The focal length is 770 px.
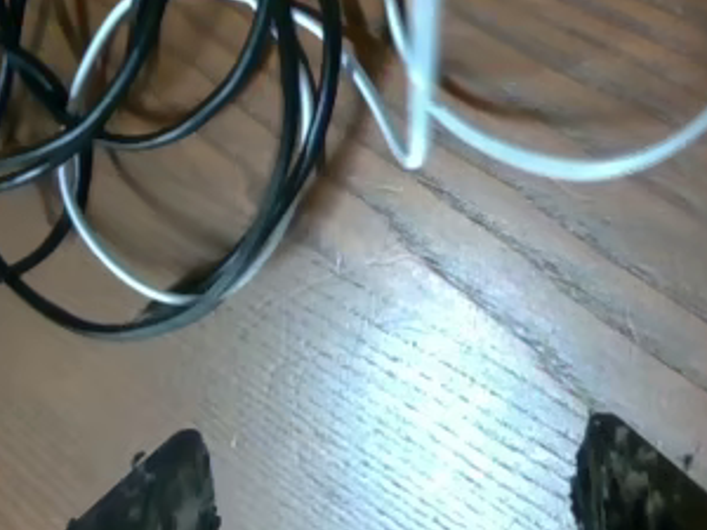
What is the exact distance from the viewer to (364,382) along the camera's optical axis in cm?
21.6

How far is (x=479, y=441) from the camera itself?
0.20 metres

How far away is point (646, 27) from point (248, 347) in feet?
0.46

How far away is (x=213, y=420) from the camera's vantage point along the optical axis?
0.811 feet

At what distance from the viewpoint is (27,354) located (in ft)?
0.93

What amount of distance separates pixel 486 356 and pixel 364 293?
0.121 feet

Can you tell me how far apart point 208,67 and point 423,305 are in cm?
8.9

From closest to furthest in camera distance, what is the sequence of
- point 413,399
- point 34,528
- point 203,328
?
point 413,399 → point 203,328 → point 34,528

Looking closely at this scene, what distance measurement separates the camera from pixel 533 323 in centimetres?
18.7

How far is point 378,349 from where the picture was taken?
0.21 meters

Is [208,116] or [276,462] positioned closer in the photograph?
[208,116]

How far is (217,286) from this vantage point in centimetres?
21.4

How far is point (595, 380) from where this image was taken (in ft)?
0.60

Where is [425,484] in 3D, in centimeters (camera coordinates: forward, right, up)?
(21.5, 2.0, -6.1)

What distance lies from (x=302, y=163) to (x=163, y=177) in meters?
0.06

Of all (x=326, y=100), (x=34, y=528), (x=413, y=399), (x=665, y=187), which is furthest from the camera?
(x=34, y=528)

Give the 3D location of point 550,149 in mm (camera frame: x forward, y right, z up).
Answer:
(174, 45, 27)

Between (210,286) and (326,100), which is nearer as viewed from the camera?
(326,100)

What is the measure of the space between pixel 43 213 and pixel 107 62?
6.1 centimetres

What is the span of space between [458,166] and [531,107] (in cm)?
2.3

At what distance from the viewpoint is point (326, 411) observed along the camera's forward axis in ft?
0.74

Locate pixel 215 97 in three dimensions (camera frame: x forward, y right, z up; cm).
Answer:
(20.0, -3.6, 4.4)

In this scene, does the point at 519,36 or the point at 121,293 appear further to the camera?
the point at 121,293
